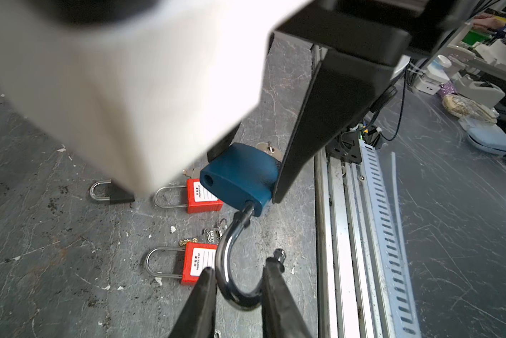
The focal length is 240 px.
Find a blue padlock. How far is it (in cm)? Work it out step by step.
Pixel: (241, 175)
Endpoints: (214, 158), (272, 194)
Size in pixels = √((272 − 214)² + (194 − 158)²) = 68 px
Actual size ≈ 3.5 cm
Distance from the camera = focal length × actual size ÷ size in pixels = 240 × 3.5 ÷ 68 = 12.4 cm
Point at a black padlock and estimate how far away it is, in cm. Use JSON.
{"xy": [117, 195], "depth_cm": 29.9}
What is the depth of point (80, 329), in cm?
22.6
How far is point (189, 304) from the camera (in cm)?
7.6
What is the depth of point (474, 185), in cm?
51.5
